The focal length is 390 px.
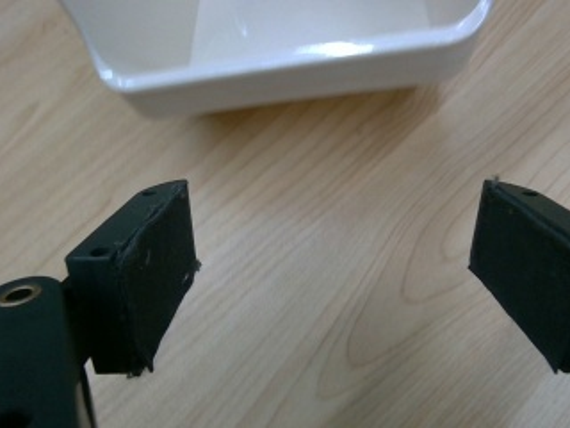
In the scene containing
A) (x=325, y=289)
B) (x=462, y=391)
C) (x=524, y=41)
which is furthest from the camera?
(x=524, y=41)

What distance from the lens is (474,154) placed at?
0.538 ft

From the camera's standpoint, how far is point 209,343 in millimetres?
161

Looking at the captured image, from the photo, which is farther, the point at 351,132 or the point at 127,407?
the point at 351,132

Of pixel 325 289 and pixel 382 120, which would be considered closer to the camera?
pixel 325 289

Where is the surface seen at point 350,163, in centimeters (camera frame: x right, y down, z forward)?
(3.0, -2.3, 17.8)

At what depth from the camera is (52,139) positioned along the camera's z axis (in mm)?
230

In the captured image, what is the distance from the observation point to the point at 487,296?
0.14 m

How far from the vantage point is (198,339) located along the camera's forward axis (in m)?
0.16

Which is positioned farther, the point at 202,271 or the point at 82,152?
the point at 82,152

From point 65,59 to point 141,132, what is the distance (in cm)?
9.7

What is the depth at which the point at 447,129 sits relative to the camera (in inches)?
6.77

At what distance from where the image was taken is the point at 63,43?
0.27 metres

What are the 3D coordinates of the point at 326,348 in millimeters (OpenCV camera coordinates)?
(16, 52, 149)

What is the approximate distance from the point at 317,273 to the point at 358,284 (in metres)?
0.02

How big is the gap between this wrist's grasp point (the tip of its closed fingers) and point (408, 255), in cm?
5.8

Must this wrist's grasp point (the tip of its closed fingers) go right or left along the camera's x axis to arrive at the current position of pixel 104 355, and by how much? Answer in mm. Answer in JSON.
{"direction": "left", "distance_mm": 50}

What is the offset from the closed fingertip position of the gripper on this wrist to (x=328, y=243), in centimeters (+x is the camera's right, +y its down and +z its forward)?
(0.3, 1.1, 5.4)

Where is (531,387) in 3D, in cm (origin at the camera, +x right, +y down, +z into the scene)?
(8.5, 6.0, 12.7)

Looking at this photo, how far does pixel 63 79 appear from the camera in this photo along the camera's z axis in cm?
25.1

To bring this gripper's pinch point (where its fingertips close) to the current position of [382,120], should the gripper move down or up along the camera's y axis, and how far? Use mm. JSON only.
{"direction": "up", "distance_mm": 47}

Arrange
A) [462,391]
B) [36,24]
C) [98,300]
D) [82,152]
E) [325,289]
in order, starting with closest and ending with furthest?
[98,300] < [462,391] < [325,289] < [82,152] < [36,24]

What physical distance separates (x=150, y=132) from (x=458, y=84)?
0.16 meters

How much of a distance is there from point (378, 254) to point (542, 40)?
134 millimetres

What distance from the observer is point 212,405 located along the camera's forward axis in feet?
0.50

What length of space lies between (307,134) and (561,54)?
0.13 meters

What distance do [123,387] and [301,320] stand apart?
79 millimetres
